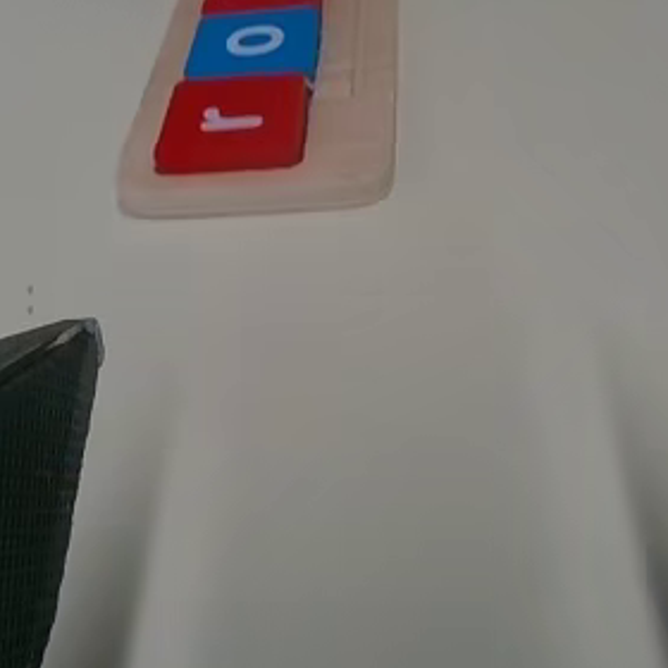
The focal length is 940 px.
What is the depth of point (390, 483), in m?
0.138
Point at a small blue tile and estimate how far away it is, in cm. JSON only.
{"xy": [237, 44], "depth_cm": 21.3}
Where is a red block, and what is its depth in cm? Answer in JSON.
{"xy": [227, 125], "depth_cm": 19.1}
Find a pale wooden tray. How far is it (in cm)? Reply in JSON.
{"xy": [344, 172], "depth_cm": 18.4}
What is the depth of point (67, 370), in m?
0.095
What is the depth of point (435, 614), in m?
0.123
